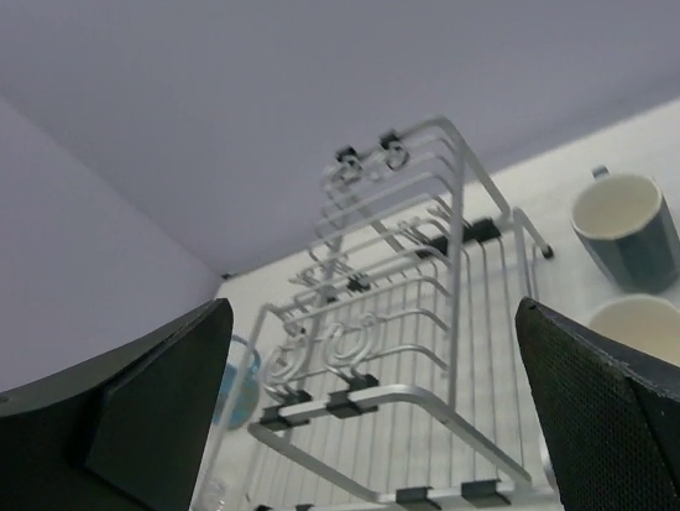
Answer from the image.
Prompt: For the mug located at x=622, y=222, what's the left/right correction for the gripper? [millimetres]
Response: 234 millimeters right

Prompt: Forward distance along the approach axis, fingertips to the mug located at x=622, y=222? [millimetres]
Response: around 214 millimeters

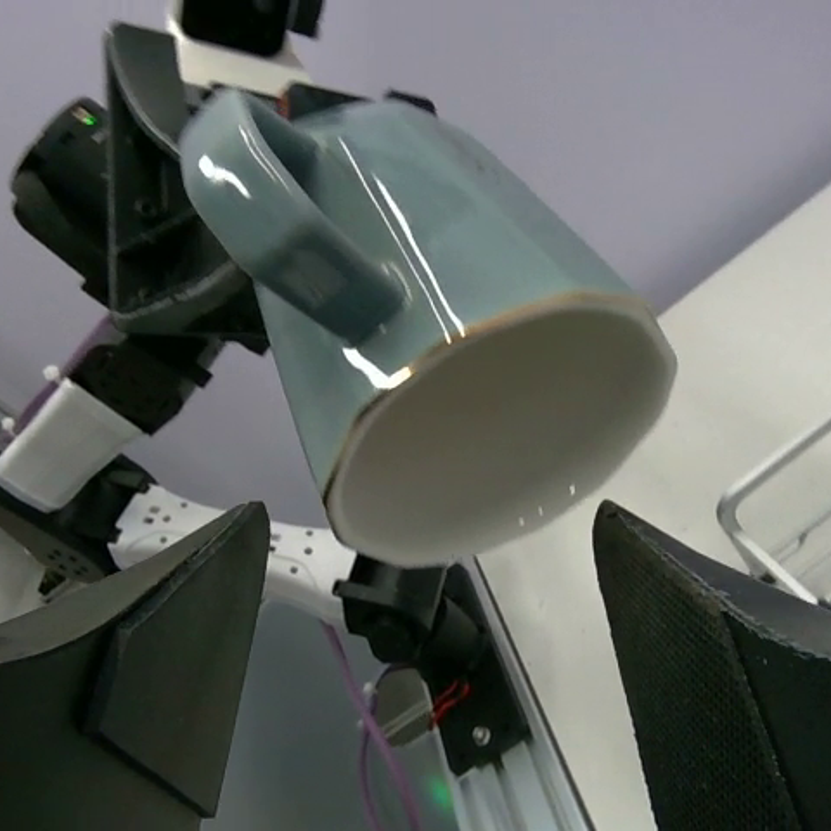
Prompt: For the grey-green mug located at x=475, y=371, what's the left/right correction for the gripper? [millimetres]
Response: 9 millimeters right

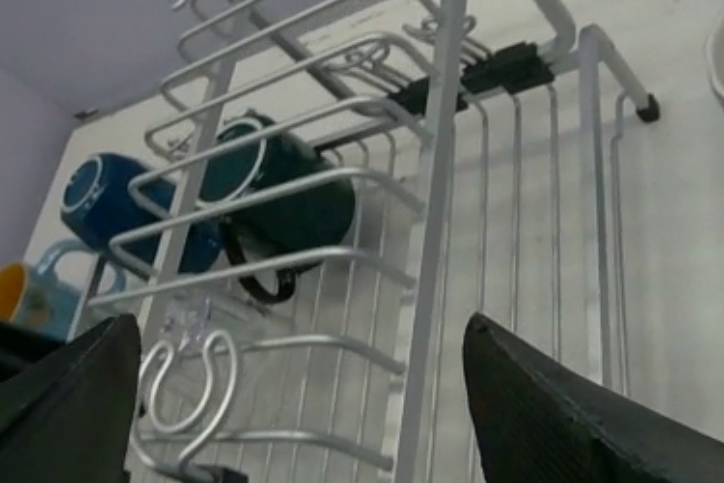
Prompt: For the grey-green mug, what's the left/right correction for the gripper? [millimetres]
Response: 7 millimeters right

